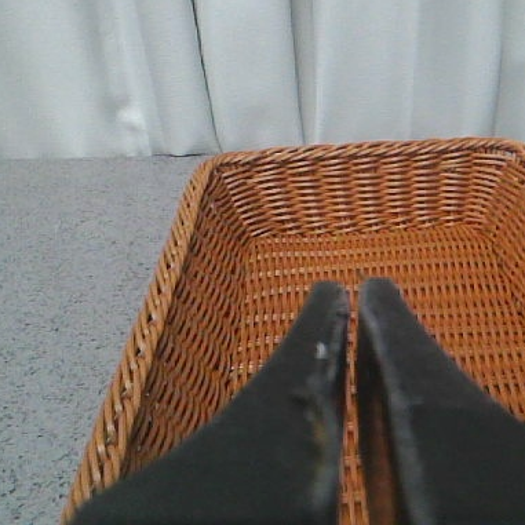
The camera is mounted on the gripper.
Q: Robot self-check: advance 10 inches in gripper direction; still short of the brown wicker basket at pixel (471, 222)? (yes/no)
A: Yes
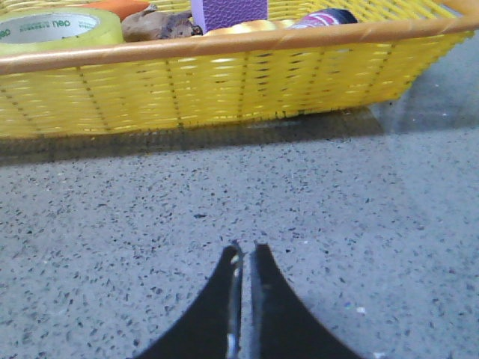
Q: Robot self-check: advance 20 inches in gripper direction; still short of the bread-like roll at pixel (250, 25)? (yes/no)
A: No
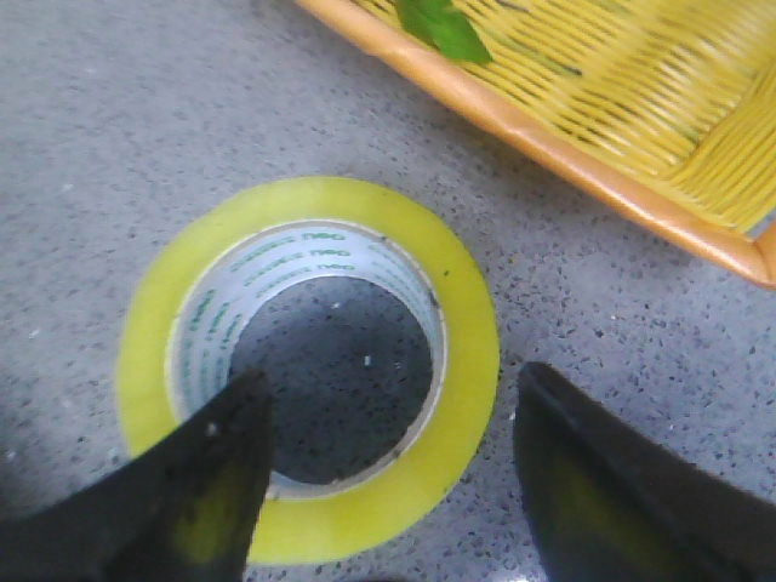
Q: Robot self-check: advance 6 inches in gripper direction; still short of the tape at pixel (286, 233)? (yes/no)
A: No
